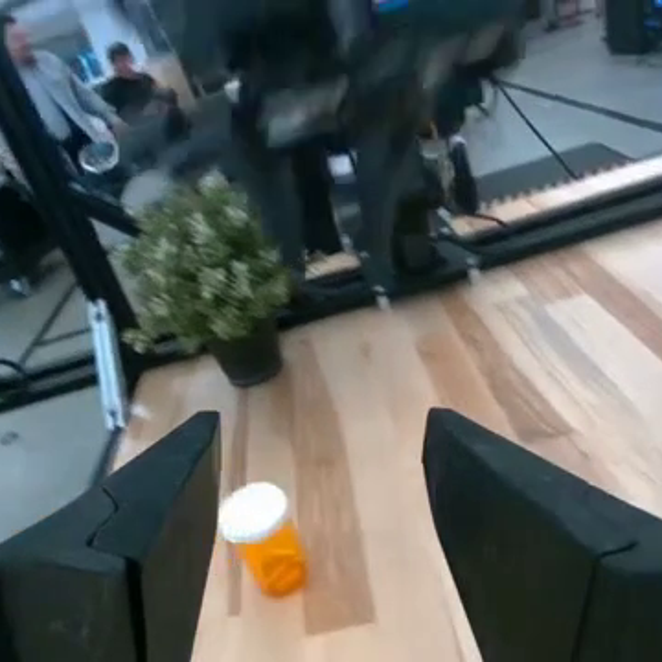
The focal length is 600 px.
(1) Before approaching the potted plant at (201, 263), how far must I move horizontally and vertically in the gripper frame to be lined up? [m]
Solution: Left: 0.070 m; down: 0.074 m
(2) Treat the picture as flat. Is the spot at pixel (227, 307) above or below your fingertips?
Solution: Above
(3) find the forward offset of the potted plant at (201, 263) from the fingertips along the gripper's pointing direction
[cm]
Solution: 42.6 cm
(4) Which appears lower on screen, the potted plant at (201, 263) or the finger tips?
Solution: The finger tips
